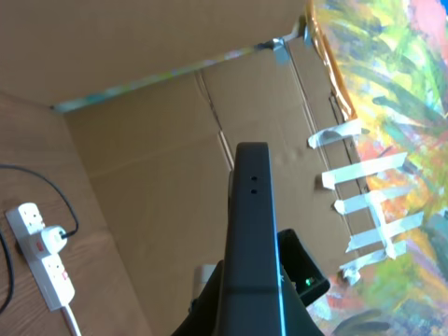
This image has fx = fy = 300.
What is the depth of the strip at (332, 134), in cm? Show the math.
Real size ~ 18.9 cm
Edge pixels: (308, 142), (360, 125)
Apparent size = sqrt((360 - 308)**2 + (142 - 125)**2) = 55 px
Distance from the camera = focal length * real size / apparent size = 300 * 18.9 / 55 = 103.1 cm
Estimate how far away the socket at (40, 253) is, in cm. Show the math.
Real size ~ 20.0 cm
Edge pixels: (19, 206), (64, 305)
Apparent size = sqrt((64 - 19)**2 + (305 - 206)**2) = 109 px
Distance from the camera = focal length * real size / apparent size = 300 * 20.0 / 109 = 55.0 cm
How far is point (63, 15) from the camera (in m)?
0.495
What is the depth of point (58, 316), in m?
0.571
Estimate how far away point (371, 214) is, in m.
1.053
